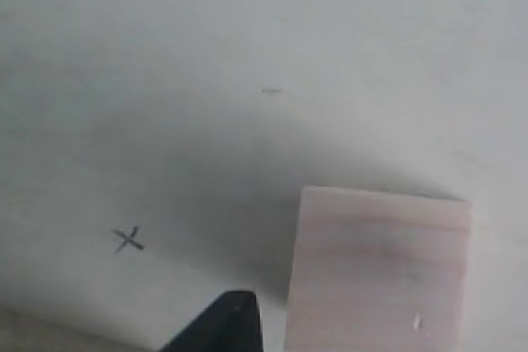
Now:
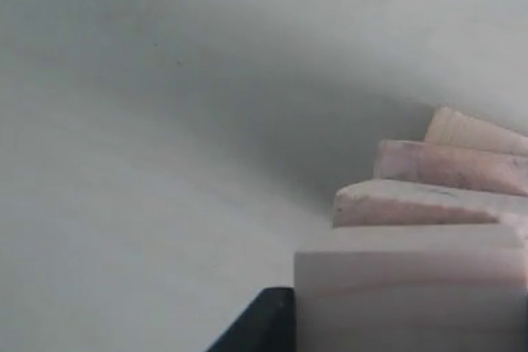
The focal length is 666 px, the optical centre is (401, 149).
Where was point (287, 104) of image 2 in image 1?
out of view
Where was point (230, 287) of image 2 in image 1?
out of view
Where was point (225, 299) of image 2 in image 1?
out of view
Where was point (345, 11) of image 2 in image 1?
out of view
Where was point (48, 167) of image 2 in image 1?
out of view
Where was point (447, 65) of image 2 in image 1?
out of view
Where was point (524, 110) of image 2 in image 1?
[50, 275]
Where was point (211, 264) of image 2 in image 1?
out of view
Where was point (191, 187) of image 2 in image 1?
out of view
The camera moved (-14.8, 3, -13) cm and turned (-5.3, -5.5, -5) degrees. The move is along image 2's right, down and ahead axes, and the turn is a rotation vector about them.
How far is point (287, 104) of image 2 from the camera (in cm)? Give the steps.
In image 1: out of view, so can't triangulate
Depth ~ 35.9 cm
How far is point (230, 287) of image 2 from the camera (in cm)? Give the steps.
In image 1: out of view, so can't triangulate
Depth ~ 36.6 cm
